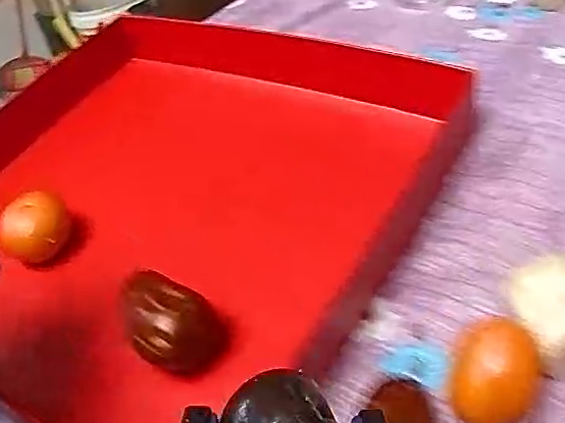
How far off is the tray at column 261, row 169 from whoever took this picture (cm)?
Approx. 29.9 centimeters.
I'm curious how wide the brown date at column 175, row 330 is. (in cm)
Approx. 4.0 centimeters.
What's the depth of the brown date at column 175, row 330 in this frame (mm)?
Approx. 211 millimeters.
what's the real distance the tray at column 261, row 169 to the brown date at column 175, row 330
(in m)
Approx. 0.114 meters.
